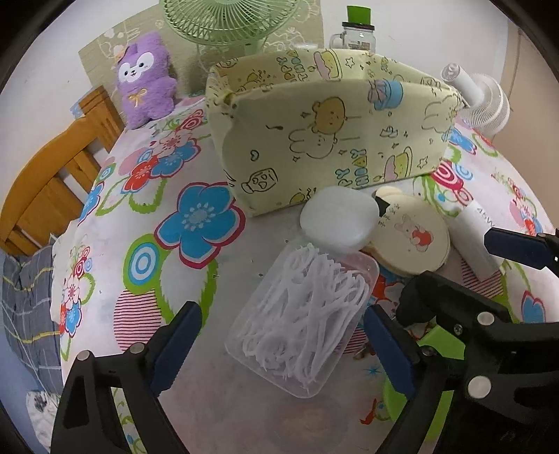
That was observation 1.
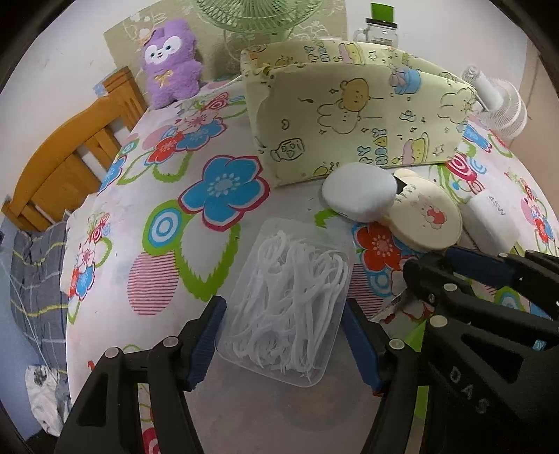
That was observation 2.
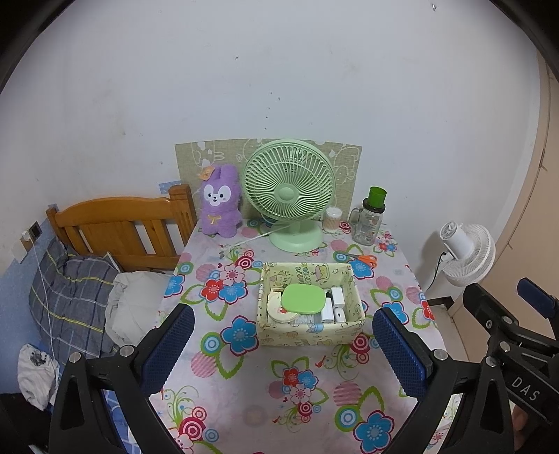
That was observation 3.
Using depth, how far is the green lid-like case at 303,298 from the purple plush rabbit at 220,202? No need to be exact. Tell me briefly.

Straight line: 374 millimetres.

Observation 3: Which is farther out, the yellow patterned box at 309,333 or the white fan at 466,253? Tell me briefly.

That's the white fan.

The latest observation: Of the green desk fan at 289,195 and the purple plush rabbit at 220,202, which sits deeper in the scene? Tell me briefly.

The purple plush rabbit sits farther back.

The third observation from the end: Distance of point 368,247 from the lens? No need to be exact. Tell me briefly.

About 141 millimetres from the camera.

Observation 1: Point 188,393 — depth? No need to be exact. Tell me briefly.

107 millimetres, roughly.

